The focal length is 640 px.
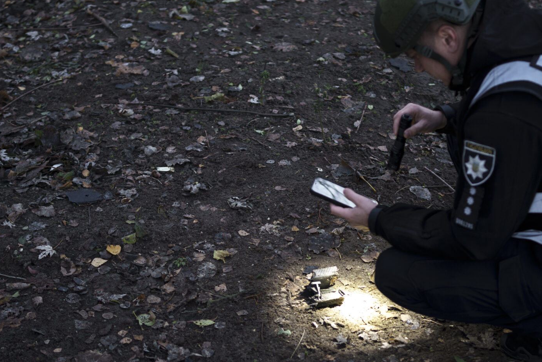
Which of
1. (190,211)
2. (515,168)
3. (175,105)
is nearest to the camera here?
(515,168)

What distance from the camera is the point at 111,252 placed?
12.4 feet

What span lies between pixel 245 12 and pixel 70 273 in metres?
3.33

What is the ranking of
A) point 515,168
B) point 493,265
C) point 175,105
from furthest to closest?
point 175,105 > point 493,265 > point 515,168

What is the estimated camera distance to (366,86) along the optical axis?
17.0 ft

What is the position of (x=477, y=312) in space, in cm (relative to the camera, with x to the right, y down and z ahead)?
(93, 59, 290)

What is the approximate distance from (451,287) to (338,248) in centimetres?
105

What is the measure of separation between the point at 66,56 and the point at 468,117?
4104mm

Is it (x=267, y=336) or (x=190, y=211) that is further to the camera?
(x=190, y=211)

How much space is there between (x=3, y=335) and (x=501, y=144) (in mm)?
2575

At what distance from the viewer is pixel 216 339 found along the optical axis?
3290 millimetres

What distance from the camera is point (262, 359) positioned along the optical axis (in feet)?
10.5

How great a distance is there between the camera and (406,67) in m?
5.44

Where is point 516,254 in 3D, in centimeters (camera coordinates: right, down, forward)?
(108, 32, 281)

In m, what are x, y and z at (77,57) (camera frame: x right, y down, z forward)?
(-1.67, -1.07, 5.52)

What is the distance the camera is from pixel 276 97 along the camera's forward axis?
16.4 feet

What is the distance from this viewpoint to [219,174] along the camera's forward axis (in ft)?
14.3

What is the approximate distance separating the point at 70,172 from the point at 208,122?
1064 millimetres

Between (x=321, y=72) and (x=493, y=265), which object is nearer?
(x=493, y=265)

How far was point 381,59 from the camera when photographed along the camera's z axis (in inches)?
216

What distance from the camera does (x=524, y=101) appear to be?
90.3 inches

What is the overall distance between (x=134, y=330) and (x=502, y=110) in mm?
2129
